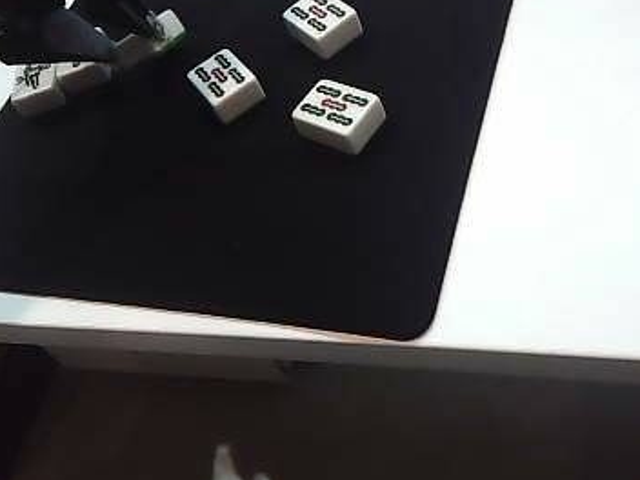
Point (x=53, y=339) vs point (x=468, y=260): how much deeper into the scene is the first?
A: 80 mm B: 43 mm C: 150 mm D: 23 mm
A: 80 mm
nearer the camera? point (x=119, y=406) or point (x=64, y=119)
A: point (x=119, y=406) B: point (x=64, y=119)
B: point (x=64, y=119)
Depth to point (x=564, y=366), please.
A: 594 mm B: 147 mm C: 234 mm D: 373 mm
D: 373 mm
